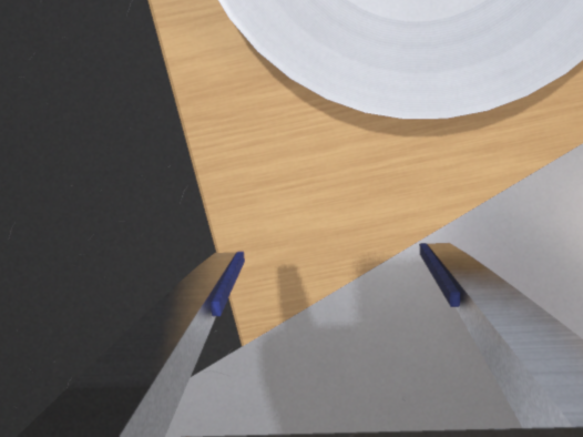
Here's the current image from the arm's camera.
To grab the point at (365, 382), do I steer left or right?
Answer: right
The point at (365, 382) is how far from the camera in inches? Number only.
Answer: 9.3
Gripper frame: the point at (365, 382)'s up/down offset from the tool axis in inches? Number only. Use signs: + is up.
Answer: -4.3
